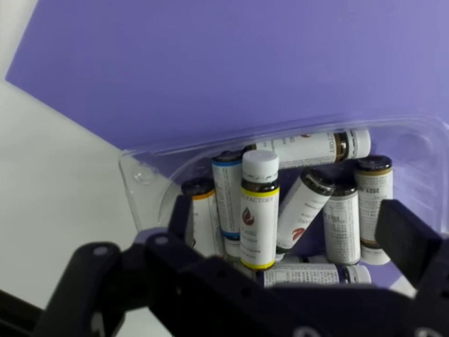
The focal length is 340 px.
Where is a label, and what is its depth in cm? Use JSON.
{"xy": [259, 202], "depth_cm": 20.4}
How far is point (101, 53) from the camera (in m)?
0.219
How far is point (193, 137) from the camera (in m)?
0.239
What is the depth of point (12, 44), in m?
0.217
